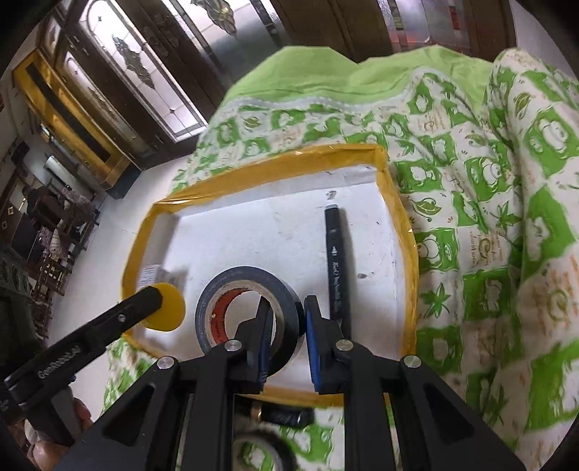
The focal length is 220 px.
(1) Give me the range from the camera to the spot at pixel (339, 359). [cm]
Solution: 7.3
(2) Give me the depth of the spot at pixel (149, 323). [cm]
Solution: 13.9
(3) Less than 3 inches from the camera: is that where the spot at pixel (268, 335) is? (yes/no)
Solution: no
